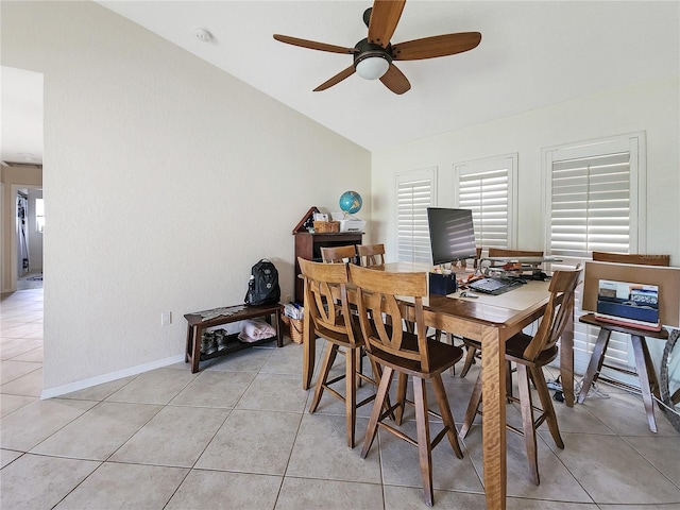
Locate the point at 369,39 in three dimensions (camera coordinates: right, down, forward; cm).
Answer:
(17, -126, 165)

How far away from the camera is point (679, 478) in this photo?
1394 mm

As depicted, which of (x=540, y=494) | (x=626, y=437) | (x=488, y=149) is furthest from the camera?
(x=488, y=149)

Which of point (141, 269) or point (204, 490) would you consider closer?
point (204, 490)

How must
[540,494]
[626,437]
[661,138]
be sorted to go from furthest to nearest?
[661,138] > [626,437] > [540,494]

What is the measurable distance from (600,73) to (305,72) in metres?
2.40

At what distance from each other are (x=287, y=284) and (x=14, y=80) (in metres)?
2.80

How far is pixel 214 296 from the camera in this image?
2.87 metres

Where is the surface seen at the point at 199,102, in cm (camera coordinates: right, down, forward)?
(-135, -147, 271)

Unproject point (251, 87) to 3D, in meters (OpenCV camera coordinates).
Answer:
(-0.96, -1.81, 3.05)

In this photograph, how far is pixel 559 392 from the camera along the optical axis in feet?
6.83

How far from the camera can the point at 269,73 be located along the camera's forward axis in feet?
9.17

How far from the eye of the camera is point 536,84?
2.36 m

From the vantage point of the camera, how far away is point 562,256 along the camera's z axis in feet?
8.43

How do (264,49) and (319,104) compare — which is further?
(319,104)

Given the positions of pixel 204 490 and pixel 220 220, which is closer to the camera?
pixel 204 490

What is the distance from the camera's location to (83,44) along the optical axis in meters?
2.15

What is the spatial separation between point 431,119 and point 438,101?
1.07 feet

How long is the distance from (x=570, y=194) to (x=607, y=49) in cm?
107

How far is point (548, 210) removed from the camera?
2.63 meters

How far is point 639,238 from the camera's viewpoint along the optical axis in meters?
2.19

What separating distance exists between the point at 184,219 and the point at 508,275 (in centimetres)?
281

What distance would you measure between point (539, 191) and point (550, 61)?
1074mm
